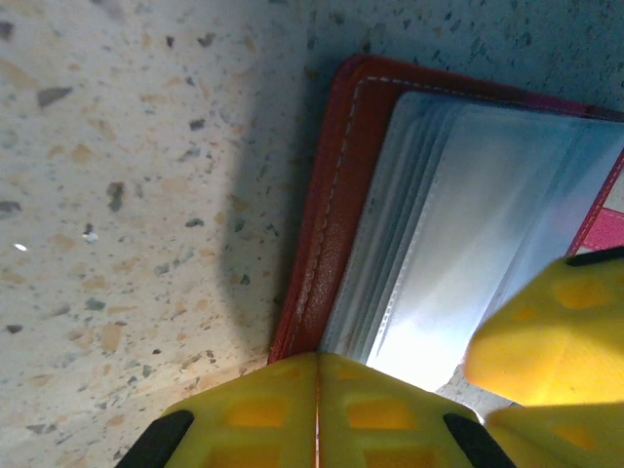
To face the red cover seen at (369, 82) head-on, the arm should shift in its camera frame up.
